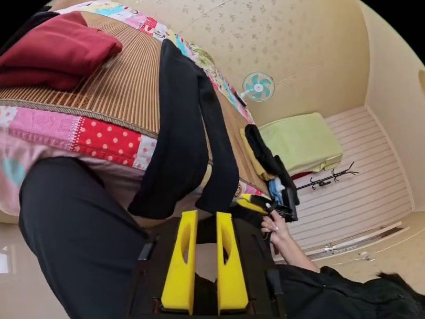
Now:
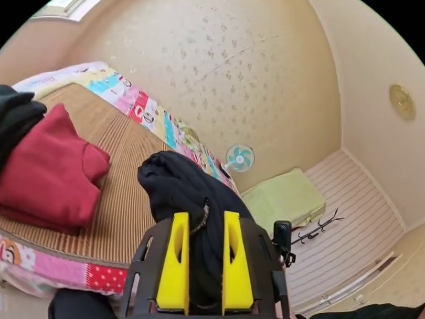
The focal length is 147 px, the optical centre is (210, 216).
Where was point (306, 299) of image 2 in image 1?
[311, 245]
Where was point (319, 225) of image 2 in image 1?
[333, 174]
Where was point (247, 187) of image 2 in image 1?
[263, 122]
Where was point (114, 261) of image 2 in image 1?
[117, 118]
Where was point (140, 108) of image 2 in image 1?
[150, 27]
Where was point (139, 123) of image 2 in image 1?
[150, 35]
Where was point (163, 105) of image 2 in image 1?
[174, 29]
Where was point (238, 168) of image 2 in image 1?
[256, 97]
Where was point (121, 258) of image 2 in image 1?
[126, 118]
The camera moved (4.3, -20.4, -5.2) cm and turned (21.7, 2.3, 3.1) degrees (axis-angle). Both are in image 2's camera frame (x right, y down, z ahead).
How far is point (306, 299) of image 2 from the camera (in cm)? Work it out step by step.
Match in image 1: (311, 245)
Lens distortion: too large to triangulate
Depth ≈ 206.6 cm
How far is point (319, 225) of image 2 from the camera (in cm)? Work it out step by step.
Match in image 1: (333, 174)
Lens distortion: too large to triangulate
Depth ≈ 228.2 cm
